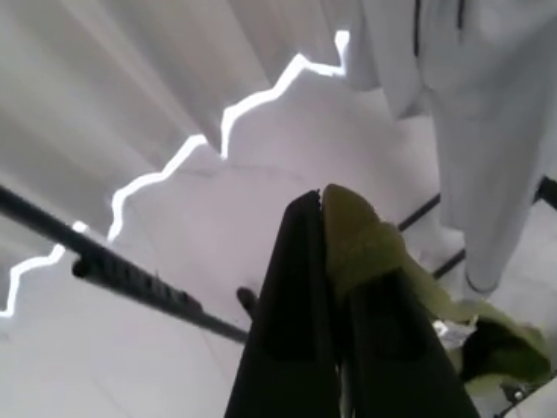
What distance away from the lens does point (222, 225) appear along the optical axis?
135.9 cm

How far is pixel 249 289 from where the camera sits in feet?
4.06

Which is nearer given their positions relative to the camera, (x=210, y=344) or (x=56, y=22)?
(x=56, y=22)

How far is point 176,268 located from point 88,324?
11.56 inches

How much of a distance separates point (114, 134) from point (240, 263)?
0.47 meters

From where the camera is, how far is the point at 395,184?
1.26 m

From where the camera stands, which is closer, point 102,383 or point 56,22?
point 56,22

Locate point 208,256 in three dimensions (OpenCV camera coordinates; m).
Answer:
(-0.188, 0.128, 1.331)

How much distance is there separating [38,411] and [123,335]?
11.91 inches

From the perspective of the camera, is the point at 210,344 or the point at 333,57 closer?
the point at 210,344

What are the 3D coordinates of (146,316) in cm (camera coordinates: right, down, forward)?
(-35.2, 28.9, 131.0)

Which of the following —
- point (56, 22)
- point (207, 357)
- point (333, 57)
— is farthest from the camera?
point (333, 57)

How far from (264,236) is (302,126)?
34.2 centimetres

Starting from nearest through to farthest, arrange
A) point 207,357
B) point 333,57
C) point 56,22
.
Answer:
point 56,22 → point 207,357 → point 333,57

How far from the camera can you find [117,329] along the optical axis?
1.32 m

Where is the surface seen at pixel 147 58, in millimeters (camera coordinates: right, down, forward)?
(-302, -348, 1147)

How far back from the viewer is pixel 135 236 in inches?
56.20

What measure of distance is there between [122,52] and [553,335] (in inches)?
44.00

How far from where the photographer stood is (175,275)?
4.385 ft

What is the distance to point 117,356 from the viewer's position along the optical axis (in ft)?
4.23

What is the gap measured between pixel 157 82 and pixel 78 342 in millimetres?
732

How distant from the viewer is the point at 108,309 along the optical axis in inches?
53.39

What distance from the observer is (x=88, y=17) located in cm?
101.6
